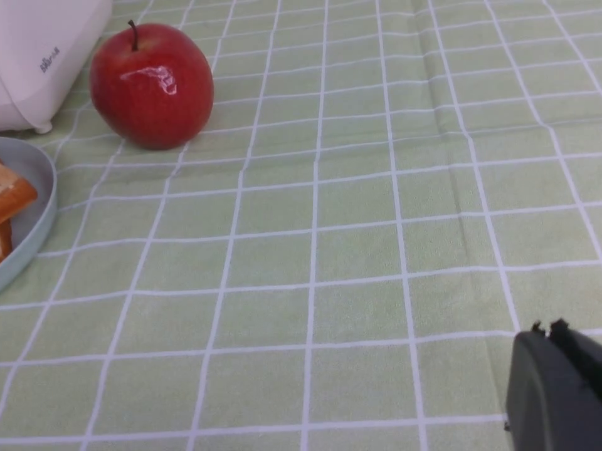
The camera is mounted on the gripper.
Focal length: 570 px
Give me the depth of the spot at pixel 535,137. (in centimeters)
35.4 cm
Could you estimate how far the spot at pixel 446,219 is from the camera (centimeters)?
31.4 cm
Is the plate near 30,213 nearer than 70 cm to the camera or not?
yes
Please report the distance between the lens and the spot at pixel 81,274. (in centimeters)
33.1 cm
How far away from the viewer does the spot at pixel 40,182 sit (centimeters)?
39.2 cm
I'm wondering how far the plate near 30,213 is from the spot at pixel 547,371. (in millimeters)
358 mm
